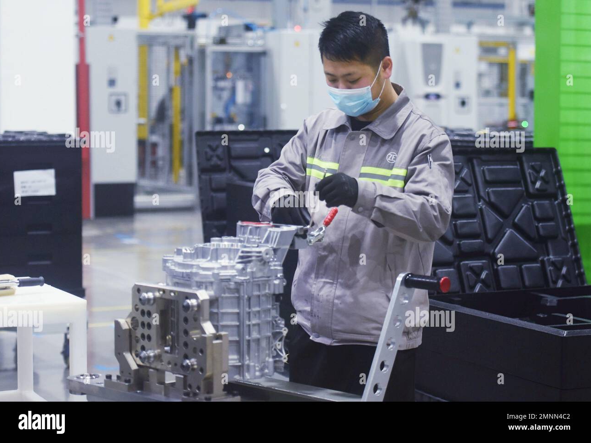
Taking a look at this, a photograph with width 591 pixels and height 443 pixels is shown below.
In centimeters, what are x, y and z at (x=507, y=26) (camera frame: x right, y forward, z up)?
(508, 2080, 469)

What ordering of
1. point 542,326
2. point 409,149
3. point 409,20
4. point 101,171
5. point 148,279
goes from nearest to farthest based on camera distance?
point 409,149, point 542,326, point 148,279, point 101,171, point 409,20

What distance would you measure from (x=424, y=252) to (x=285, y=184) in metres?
0.39

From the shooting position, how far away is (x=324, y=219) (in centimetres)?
207

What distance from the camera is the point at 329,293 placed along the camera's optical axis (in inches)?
85.7

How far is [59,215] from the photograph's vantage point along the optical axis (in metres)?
4.72

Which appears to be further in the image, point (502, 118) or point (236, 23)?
point (502, 118)

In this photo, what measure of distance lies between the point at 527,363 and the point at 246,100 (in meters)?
9.00

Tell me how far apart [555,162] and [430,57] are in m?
7.00

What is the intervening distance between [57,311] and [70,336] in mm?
114

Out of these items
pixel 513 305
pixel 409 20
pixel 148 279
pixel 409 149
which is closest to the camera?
pixel 409 149

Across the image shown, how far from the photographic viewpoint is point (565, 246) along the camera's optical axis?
4.30 metres

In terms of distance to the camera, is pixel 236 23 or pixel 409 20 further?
pixel 409 20

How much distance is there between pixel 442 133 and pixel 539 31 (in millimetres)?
2710

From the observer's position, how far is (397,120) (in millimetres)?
2157

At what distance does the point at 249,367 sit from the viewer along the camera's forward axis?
183 cm

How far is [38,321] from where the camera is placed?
9.37 ft

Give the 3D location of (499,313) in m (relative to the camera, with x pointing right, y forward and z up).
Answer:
(0.89, 3.77, -0.40)

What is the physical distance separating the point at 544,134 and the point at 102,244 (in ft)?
17.8

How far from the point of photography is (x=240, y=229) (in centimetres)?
201

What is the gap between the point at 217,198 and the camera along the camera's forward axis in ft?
16.1

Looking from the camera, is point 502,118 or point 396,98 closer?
point 396,98

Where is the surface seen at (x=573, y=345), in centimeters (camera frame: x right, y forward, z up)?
(89, 276, -40)
